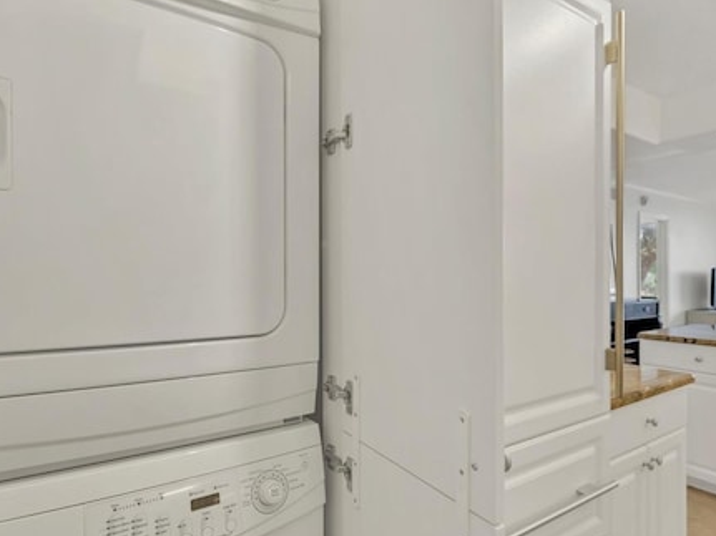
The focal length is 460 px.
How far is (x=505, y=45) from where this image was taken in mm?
871

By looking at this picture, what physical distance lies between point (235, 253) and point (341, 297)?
278 mm

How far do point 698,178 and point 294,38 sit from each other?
19.8ft

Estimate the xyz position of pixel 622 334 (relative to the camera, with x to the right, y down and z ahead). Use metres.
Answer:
(0.66, 0.17, 1.16)

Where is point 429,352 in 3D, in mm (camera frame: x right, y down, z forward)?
(127, 153, 826)

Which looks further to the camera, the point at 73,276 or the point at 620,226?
the point at 620,226

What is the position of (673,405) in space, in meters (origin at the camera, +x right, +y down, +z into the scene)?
(1.13, 0.50, 1.66)

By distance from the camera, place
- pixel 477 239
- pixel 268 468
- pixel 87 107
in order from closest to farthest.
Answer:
pixel 477 239 < pixel 87 107 < pixel 268 468

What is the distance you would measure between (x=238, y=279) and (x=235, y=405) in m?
0.27

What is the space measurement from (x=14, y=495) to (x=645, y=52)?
11.2 ft

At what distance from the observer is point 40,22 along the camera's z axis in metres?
0.82

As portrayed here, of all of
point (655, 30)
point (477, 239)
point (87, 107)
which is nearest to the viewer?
point (477, 239)

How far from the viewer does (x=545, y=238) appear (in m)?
0.95

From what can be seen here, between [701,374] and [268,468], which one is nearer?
[268,468]

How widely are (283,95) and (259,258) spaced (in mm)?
387

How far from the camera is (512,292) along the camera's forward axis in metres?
0.88

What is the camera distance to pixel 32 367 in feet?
2.56

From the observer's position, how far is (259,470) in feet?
3.28

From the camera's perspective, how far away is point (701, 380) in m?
2.71

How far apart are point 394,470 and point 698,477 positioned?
2.82m

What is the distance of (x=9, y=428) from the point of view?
0.76 meters

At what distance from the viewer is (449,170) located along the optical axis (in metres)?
0.79

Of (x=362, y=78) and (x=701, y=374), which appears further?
(x=701, y=374)
